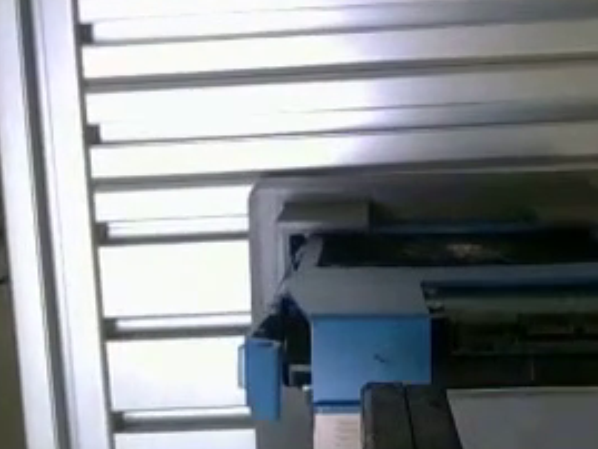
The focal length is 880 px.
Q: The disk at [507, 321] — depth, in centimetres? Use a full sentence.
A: In this image, the depth of the disk at [507, 321] is roughly 19.5 centimetres.
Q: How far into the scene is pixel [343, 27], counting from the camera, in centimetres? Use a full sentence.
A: Pixel [343, 27] has a depth from the camera of 33.3 centimetres.
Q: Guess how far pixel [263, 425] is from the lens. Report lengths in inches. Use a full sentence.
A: Relative to the camera, pixel [263, 425] sits at a depth of 14.1 inches.
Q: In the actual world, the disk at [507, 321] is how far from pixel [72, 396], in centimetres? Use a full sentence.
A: The distance from the disk at [507, 321] to pixel [72, 396] is 23.7 centimetres.
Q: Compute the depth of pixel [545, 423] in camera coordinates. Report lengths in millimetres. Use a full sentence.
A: Along the camera's viewing axis, pixel [545, 423] is 351 millimetres out.
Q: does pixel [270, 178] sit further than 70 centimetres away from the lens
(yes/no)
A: no
